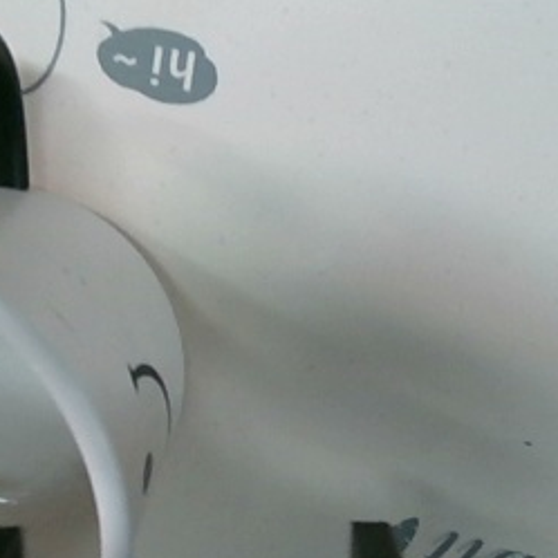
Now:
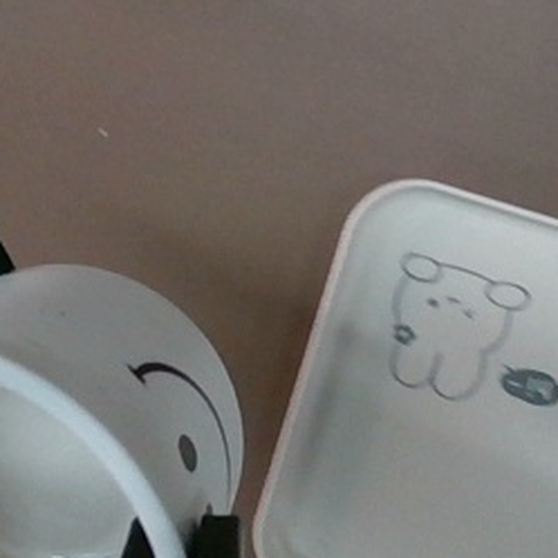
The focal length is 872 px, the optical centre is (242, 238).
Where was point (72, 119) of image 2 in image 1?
out of view
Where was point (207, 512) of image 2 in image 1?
on the gripper
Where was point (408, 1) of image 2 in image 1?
out of view
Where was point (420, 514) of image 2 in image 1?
out of view
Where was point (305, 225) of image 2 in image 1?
out of view
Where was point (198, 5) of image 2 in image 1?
out of view
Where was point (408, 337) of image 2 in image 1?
out of view
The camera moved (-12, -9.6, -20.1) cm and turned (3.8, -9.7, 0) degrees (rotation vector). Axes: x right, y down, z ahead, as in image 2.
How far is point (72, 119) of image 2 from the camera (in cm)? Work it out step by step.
Same point in image 1: out of view, so can't triangulate
Depth ~ 44.0 cm
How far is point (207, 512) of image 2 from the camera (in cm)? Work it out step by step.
Same point in image 1: it moves with the camera, so can't triangulate
Depth ~ 16.1 cm
